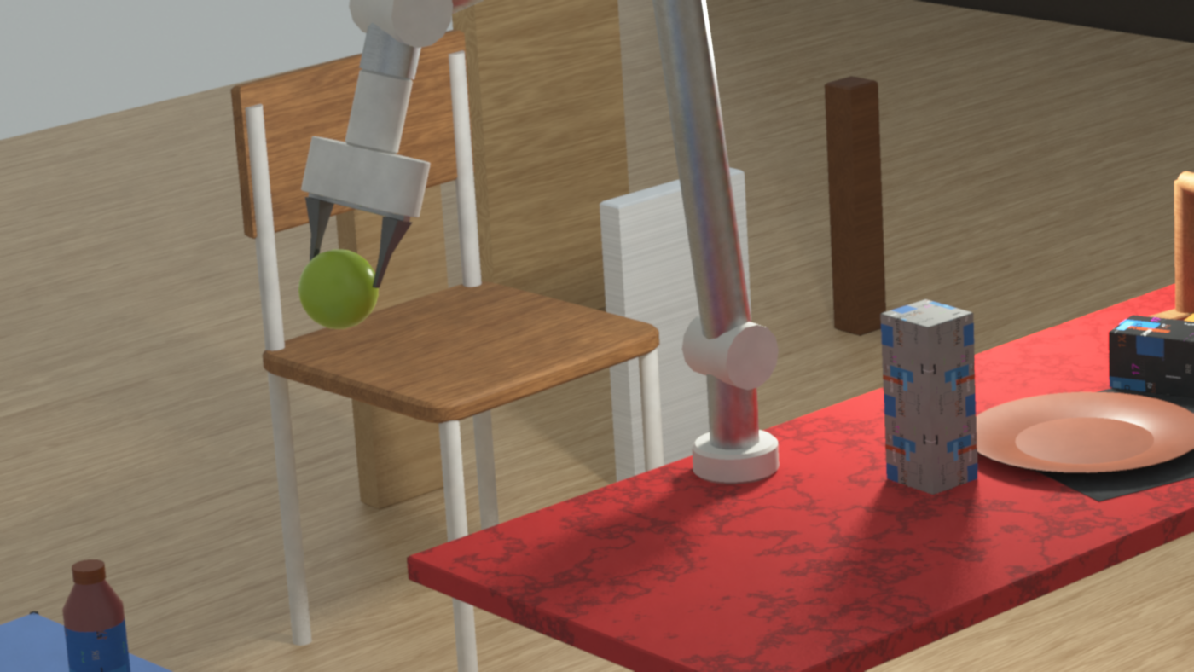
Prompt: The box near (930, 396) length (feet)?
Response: approx. 0.7 feet

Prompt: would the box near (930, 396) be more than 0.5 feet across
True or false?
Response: false

